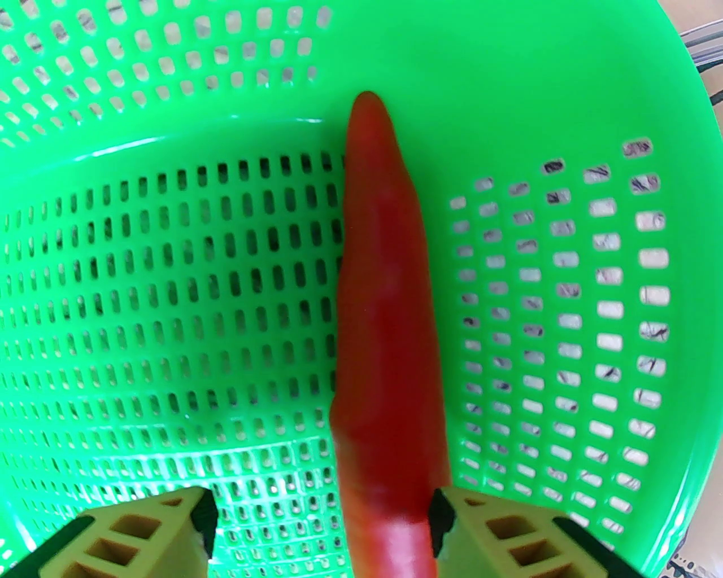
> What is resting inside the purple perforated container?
The container is green; it holds a red pepper.
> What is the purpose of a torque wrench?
It tightens a fastener to a specified torque.
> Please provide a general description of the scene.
A long red pepper lies inside a bright green plastic container perforated with many small holes. Two yellowish gripper fingers with dark edges enter from the bottom of the view, on either side of the pepper.
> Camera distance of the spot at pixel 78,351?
10.6 cm.
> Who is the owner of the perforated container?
The photo cannot show that.
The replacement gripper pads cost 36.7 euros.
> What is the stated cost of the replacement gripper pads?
36.7 euros
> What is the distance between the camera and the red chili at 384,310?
9.7 cm.
